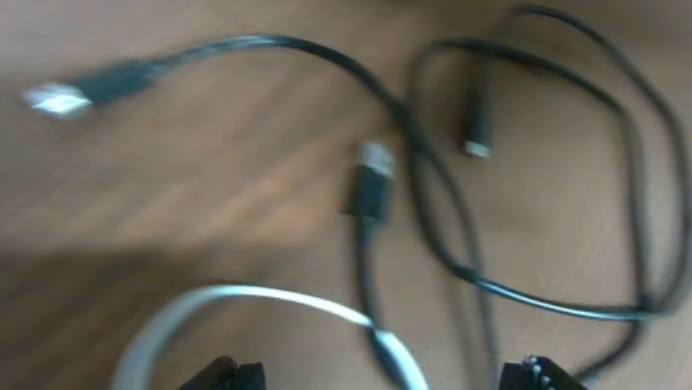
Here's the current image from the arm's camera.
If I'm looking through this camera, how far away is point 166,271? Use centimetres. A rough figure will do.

18 cm.

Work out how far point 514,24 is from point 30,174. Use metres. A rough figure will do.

0.24 m.

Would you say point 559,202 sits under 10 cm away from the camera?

No.

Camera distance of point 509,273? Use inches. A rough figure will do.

8 in.

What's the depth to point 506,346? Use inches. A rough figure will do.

8 in.

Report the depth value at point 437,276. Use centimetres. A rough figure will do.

21 cm.

